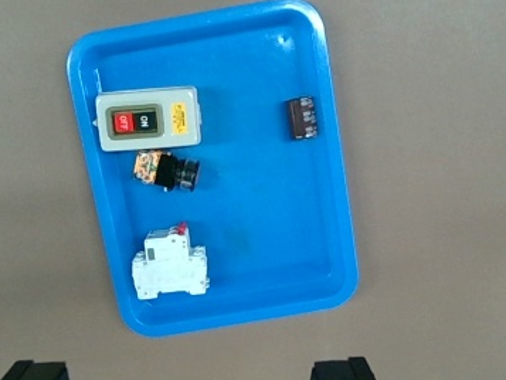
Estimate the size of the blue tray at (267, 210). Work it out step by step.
Real size ~ 33.4 cm
Edges: (189, 14), (243, 322)
Apparent size = sqrt((243 - 189)**2 + (322 - 14)**2) = 313 px
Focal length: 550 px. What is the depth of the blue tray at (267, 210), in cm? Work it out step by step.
Depth = focal length * real size / apparent size = 550 * 33.4 / 313 = 58.7 cm
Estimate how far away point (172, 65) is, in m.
0.58
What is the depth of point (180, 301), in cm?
62.7
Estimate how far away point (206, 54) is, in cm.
58.2
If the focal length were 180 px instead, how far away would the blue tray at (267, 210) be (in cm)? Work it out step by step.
Depth = focal length * real size / apparent size = 180 * 33.4 / 313 = 19.2 cm
